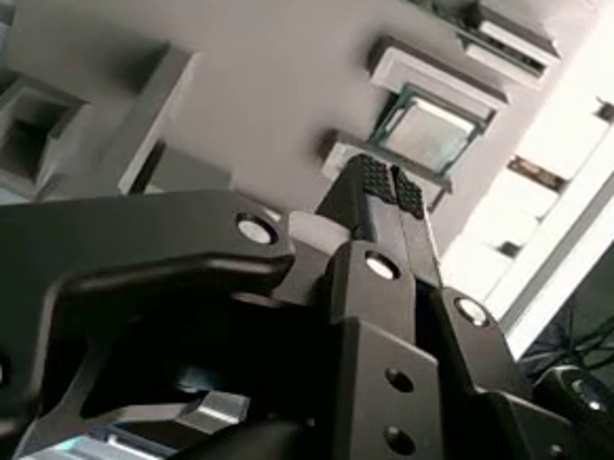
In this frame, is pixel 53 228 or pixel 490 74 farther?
pixel 490 74

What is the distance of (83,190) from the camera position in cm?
24.9

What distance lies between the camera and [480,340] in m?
0.123

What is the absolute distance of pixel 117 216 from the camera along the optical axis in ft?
0.338

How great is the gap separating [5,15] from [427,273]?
0.288 meters

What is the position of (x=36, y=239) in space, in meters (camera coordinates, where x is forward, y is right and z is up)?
(0.091, -0.029, -0.001)

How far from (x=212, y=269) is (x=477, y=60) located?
0.268 metres

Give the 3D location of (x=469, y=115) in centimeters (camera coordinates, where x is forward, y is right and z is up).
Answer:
(35.2, 6.8, 4.8)

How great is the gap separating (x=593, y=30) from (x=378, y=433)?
0.301m

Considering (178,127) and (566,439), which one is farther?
(178,127)

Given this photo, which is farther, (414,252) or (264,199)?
(264,199)

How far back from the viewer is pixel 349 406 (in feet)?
0.282

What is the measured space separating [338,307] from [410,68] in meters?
0.249

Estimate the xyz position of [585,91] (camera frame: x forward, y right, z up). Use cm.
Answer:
(36.2, 12.1, 6.0)

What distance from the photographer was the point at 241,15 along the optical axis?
1.142 feet

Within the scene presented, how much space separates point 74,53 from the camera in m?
0.362

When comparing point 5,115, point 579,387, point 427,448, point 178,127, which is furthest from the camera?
point 178,127

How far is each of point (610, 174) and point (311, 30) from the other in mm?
154

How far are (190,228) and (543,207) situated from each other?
0.311 m

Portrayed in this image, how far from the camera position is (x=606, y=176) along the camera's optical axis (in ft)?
1.254

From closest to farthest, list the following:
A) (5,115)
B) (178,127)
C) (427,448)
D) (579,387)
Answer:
(427,448)
(579,387)
(5,115)
(178,127)

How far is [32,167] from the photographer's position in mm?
359

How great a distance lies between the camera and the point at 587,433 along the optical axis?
114 mm
